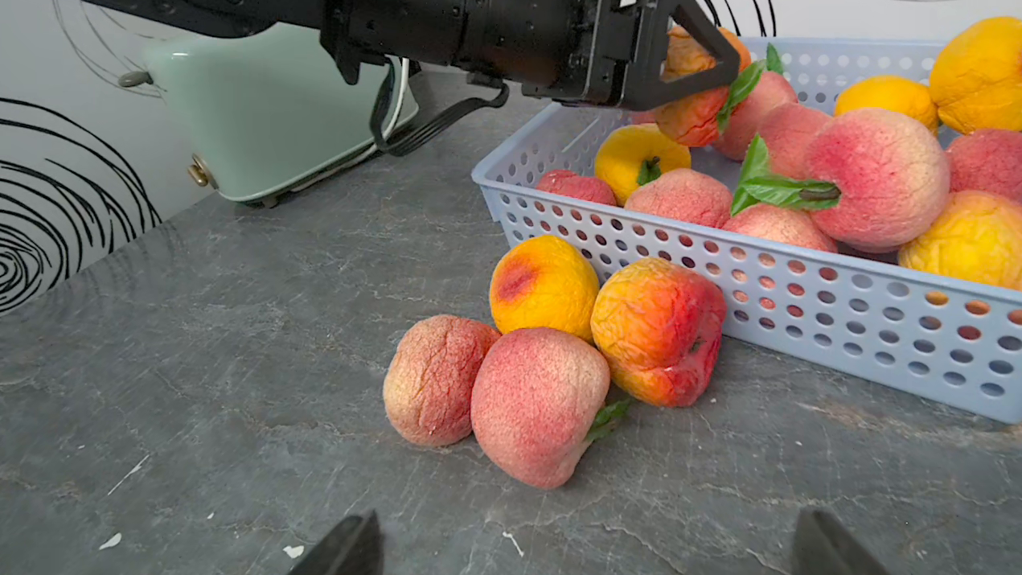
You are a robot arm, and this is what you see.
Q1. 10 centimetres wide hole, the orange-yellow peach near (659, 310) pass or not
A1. yes

